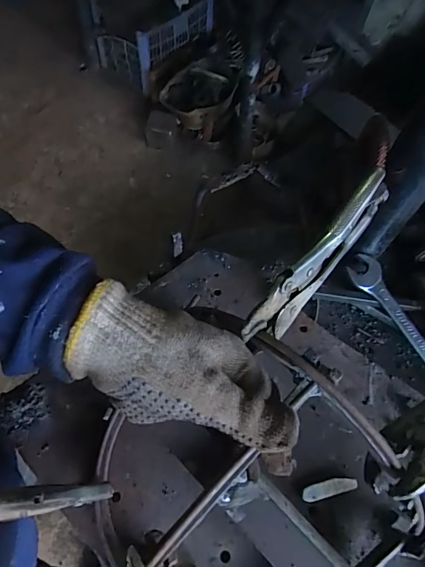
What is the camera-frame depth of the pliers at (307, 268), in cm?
30.4
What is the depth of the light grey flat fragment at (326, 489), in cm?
33.8
